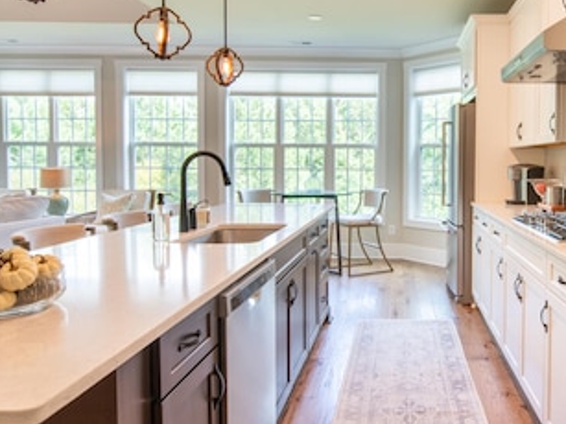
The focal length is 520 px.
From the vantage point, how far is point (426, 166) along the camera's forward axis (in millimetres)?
6192

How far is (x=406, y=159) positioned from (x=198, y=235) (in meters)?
4.23

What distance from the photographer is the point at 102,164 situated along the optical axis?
7.30m

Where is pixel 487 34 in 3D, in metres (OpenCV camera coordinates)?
(1.68, -1.47, 3.96)

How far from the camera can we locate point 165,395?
4.35ft

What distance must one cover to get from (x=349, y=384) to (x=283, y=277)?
0.88 m

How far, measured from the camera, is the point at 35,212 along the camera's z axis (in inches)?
197

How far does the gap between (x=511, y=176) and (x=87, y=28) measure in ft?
15.9

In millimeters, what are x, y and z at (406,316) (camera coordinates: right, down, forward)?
(1008, 840, 4108)

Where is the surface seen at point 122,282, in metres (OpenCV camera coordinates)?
(-0.44, 0.20, 1.69)

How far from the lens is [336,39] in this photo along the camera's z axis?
19.9 ft

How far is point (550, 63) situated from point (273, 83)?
483 cm

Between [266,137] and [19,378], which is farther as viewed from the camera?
[266,137]

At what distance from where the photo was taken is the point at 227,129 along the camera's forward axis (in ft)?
22.7

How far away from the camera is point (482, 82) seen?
400 cm

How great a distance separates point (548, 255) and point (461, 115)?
7.81 ft

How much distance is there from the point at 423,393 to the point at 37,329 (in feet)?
6.74

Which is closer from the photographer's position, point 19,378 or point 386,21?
point 19,378

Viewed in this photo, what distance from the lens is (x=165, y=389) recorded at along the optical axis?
1326 mm

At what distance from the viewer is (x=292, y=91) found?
6.75 metres

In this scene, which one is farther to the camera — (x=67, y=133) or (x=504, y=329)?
(x=67, y=133)

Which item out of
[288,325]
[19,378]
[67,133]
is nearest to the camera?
[19,378]

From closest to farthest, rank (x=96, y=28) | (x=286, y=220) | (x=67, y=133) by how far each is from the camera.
(x=286, y=220)
(x=96, y=28)
(x=67, y=133)
